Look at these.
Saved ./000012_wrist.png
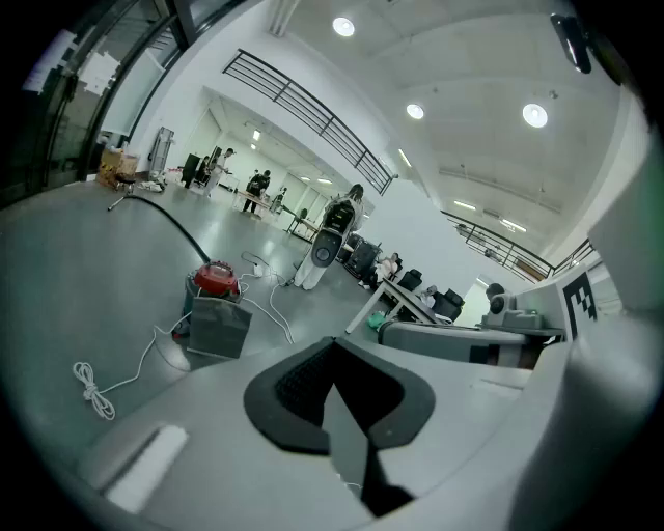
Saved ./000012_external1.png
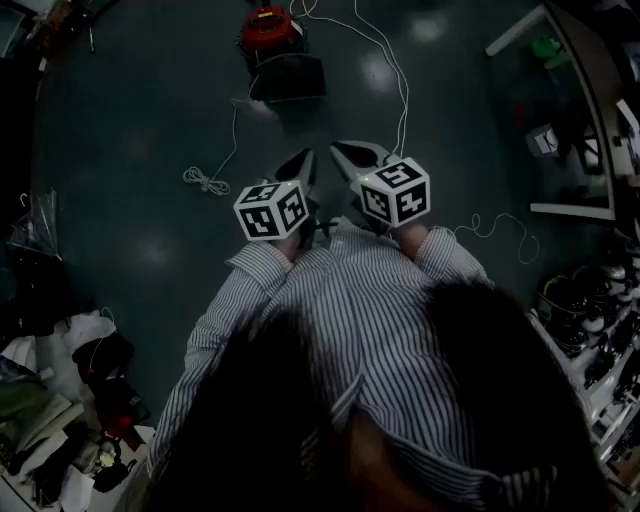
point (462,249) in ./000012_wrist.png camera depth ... 10.7 ft
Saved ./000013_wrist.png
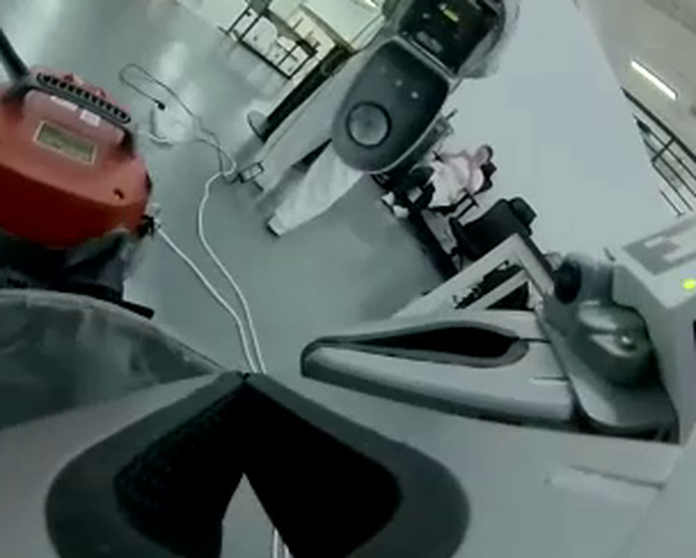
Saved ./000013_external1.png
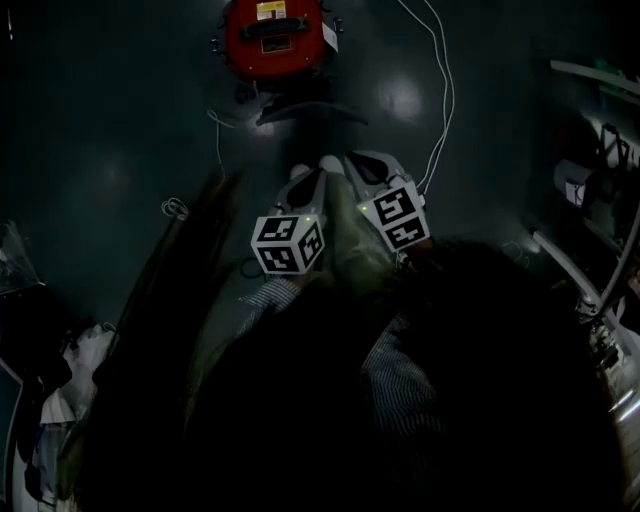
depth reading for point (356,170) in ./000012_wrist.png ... 15.6 ft
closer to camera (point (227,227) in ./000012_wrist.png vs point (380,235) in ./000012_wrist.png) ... point (227,227) in ./000012_wrist.png
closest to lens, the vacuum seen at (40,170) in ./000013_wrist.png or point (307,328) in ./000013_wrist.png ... the vacuum seen at (40,170) in ./000013_wrist.png
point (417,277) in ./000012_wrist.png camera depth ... 11.9 ft
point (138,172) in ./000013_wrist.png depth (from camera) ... 1.0 ft
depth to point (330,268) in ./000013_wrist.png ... 5.5 ft
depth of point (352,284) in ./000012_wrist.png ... 12.2 ft
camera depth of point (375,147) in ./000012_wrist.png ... 15.5 ft
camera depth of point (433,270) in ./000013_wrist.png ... 11.8 ft
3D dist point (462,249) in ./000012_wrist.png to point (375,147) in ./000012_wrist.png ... 14.4 ft
